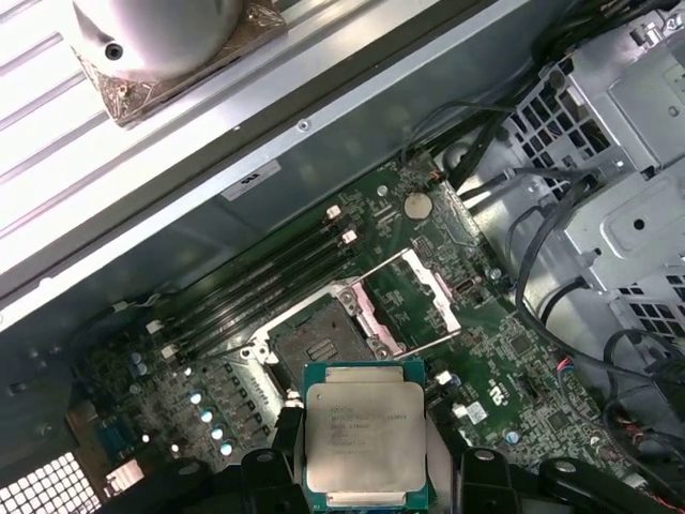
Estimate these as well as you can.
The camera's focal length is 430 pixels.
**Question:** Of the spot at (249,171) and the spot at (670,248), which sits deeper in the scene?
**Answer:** spot at (670,248)

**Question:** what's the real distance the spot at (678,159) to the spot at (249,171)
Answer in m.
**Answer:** 0.228

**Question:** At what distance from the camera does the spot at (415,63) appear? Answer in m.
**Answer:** 0.164

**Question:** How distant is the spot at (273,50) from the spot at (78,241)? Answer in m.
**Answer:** 0.250

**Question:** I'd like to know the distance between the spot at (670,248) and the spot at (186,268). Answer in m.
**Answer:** 0.285

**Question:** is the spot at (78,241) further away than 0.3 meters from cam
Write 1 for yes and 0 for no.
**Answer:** 0

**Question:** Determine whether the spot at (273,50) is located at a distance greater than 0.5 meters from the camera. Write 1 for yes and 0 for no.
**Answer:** 0

